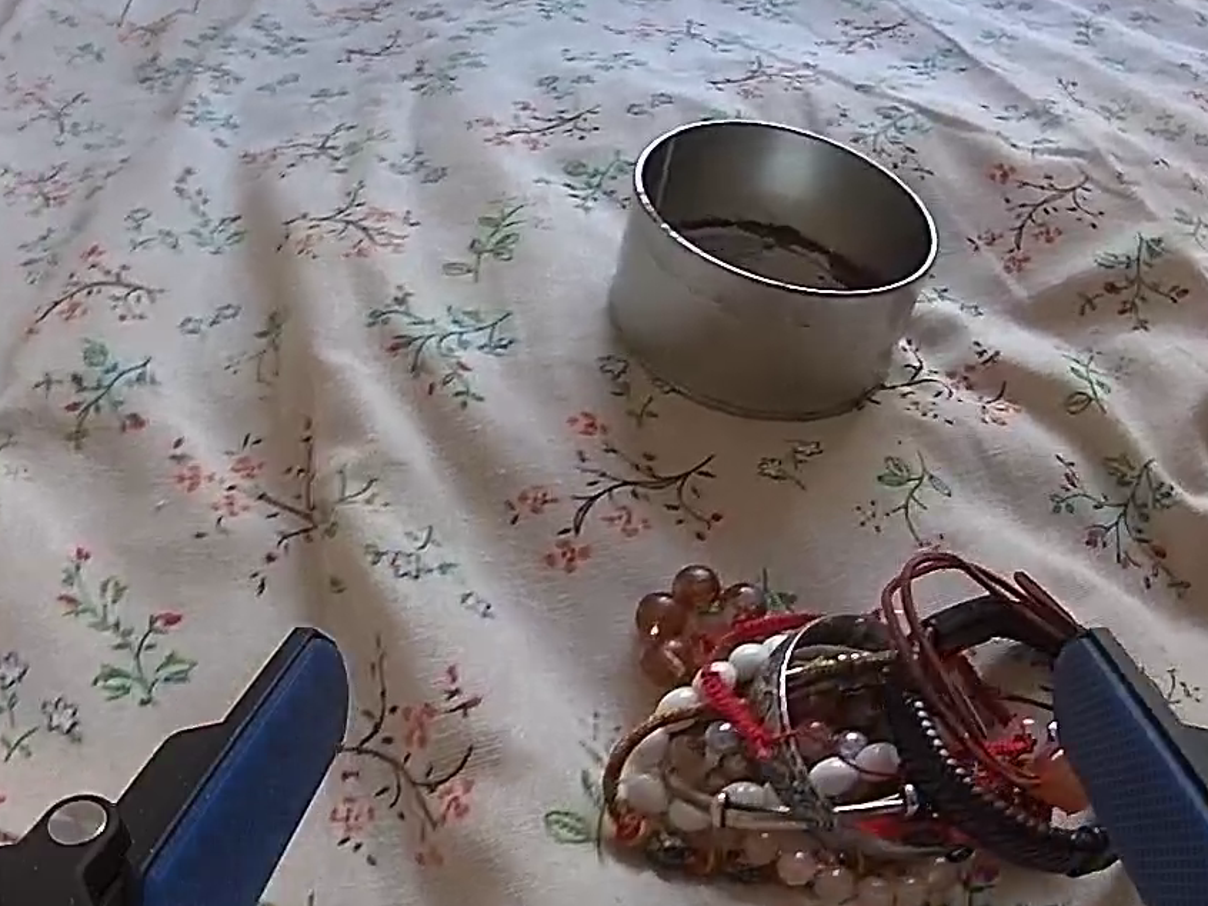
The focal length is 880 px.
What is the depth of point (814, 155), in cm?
30.6
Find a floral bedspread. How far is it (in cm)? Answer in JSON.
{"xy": [220, 335], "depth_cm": 27.9}
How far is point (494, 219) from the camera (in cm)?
31.1
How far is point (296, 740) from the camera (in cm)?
9.4
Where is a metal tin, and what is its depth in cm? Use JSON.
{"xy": [713, 316], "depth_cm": 24.5}
